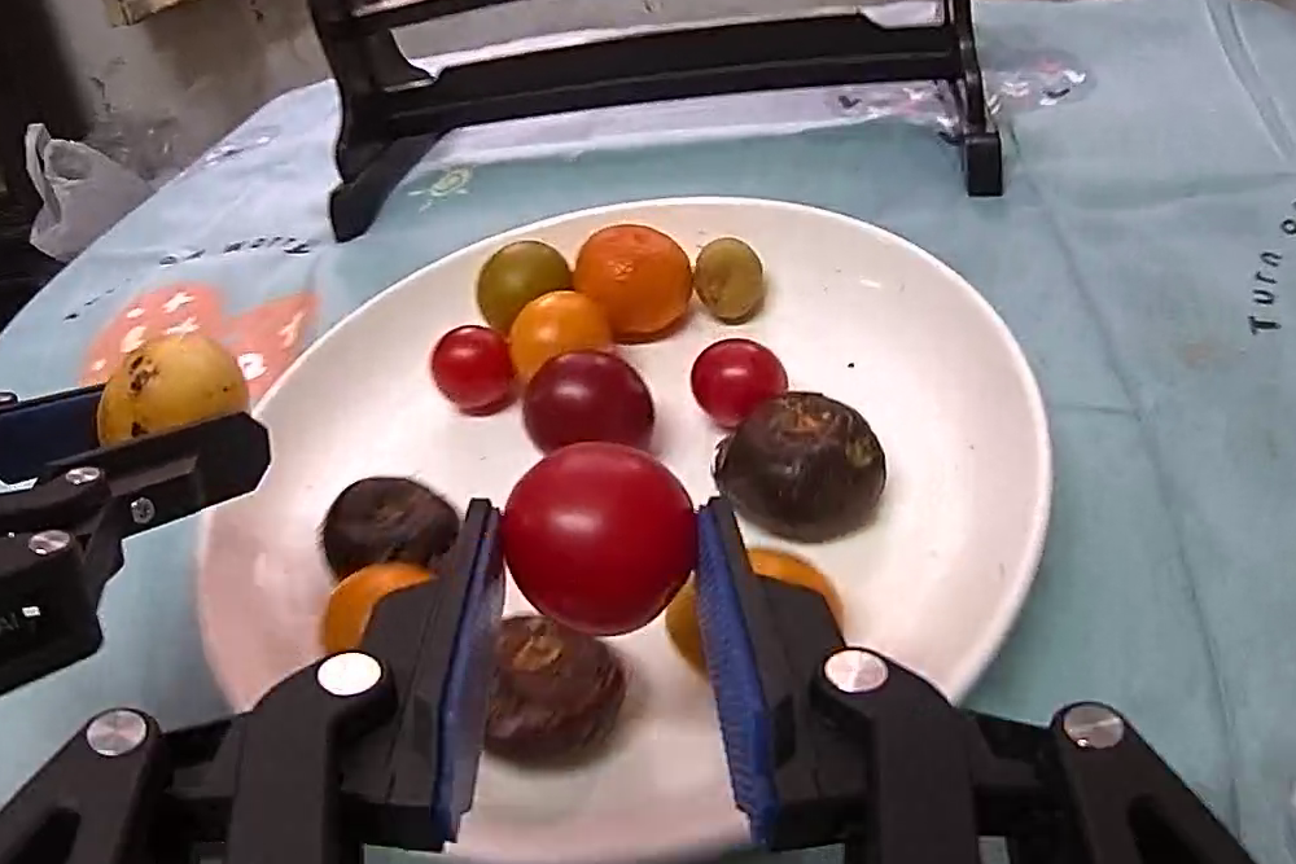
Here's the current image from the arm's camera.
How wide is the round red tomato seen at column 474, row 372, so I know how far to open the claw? The round red tomato seen at column 474, row 372 has a width of 3.0 centimetres.
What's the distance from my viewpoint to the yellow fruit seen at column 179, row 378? The estimated depth of the yellow fruit seen at column 179, row 378 from the camera is 15.3 centimetres.
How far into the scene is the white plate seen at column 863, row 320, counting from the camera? The z-distance from the camera to the white plate seen at column 863, row 320 is 26.8 centimetres.
